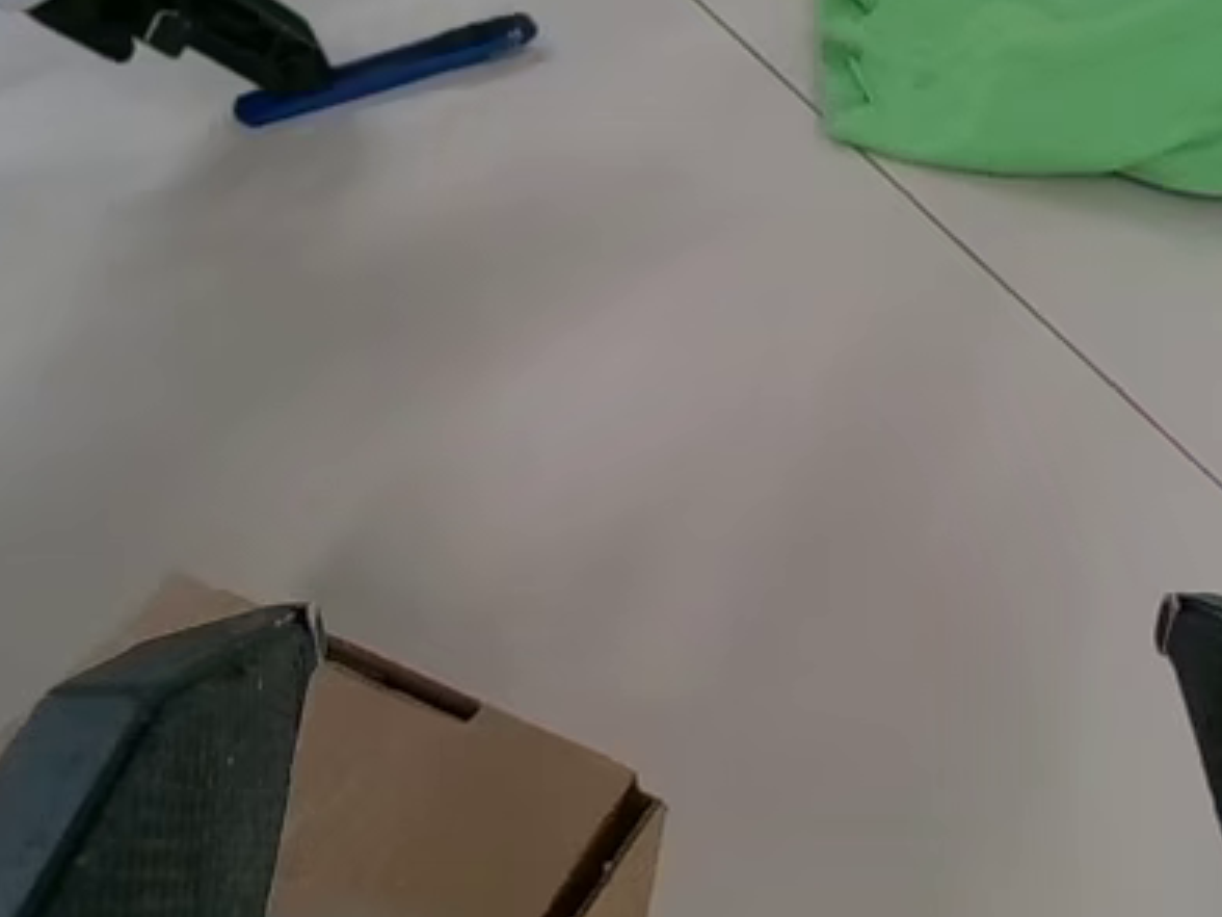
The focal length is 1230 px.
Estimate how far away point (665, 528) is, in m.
0.300
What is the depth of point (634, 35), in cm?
49.2
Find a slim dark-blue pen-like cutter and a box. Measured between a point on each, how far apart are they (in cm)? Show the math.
Slim dark-blue pen-like cutter: at (481, 42), depth: about 46.6 cm
Box: at (469, 859), depth: about 16.5 cm
Offset in the image plane: about 23.7 cm
Depth offset = 46.6 - 16.5 = 30.1 cm
Total distance = sqrt(offset in the image plane^2 + depth offset^2) = sqrt(23.7^2 + 30.1^2) = 38.3 cm
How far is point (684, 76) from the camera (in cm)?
46.7
